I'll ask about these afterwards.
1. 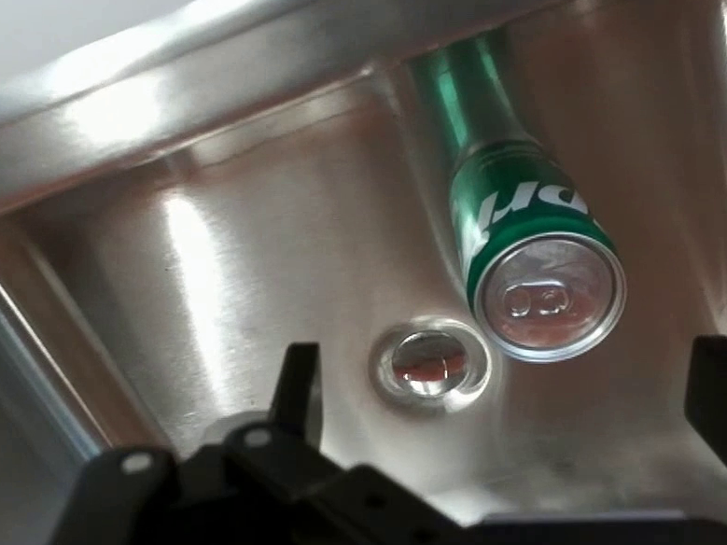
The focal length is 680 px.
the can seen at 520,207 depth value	26.5 cm
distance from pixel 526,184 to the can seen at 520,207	2.1 cm
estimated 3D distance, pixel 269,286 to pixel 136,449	24.8 cm
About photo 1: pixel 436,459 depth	40.1 cm
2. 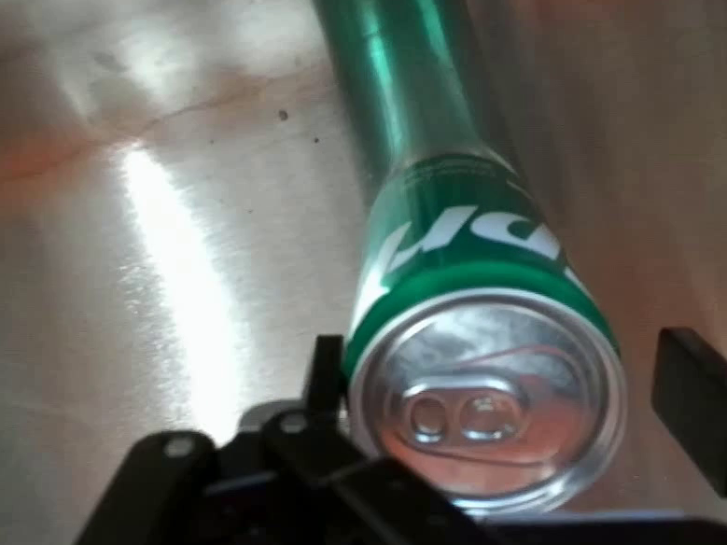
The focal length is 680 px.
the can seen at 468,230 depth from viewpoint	15.3 cm
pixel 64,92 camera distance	21.8 cm
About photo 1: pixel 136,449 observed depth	11.0 cm
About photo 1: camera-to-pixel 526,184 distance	28.2 cm
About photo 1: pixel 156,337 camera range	37.2 cm
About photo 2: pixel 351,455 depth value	10.9 cm
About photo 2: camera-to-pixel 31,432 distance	26.5 cm
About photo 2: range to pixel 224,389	25.2 cm
